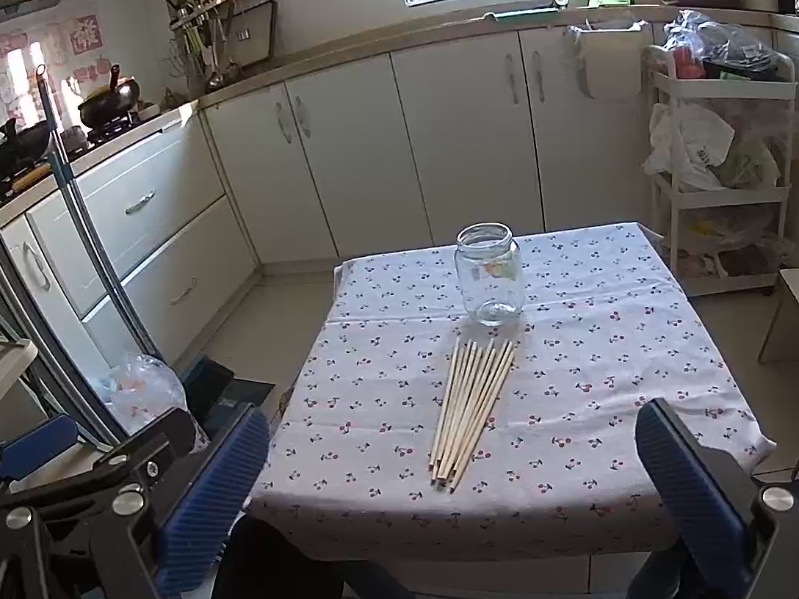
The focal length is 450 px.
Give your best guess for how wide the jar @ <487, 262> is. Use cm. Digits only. 7.9
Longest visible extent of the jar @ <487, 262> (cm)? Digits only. 13.5
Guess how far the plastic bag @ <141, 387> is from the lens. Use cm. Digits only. 74.1
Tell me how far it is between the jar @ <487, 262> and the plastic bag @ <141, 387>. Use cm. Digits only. 74.1
